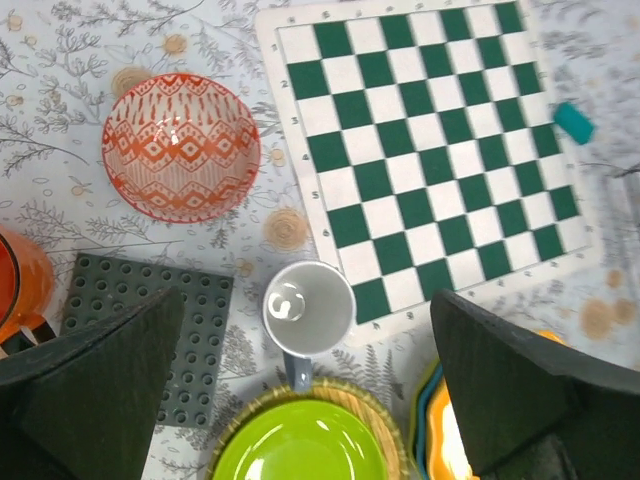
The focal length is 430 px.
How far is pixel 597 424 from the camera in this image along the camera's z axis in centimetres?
6.3

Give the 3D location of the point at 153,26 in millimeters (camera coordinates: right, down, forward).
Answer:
(-151, -193, 383)

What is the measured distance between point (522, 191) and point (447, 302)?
15.62 inches

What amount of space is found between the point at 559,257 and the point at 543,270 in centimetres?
2.7

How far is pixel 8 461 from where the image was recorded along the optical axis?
0.064 meters

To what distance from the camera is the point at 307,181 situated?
40.7 cm

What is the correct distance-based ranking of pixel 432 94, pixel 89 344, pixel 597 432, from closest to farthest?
pixel 597 432, pixel 89 344, pixel 432 94

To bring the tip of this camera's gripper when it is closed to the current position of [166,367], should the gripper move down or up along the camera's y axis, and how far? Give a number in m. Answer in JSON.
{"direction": "down", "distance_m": 0.020}

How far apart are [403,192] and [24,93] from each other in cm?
34.7

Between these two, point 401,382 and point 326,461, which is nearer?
point 326,461

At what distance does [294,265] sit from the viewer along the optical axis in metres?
0.305

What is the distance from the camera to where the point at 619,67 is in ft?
1.774

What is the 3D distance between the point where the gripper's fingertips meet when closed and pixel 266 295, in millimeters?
152

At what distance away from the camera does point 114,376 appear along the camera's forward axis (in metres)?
0.098

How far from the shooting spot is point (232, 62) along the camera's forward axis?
0.400 metres

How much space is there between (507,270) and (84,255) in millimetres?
406

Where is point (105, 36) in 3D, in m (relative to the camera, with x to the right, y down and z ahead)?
(-0.188, -0.178, 0.371)

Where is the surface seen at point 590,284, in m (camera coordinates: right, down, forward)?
(0.305, 0.050, 0.489)

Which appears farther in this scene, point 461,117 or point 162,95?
point 461,117

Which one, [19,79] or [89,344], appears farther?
[19,79]

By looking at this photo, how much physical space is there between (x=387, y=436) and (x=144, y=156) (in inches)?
12.61

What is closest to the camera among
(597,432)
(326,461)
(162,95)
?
(597,432)

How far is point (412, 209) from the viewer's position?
43.5 cm

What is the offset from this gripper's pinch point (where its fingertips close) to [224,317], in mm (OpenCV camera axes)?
(-75, 45, 213)

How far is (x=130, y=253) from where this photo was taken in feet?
1.168

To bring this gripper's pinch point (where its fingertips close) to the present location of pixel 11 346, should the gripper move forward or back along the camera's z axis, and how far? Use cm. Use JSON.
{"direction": "forward", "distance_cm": 11.2}

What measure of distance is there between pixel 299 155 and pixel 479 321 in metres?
0.321
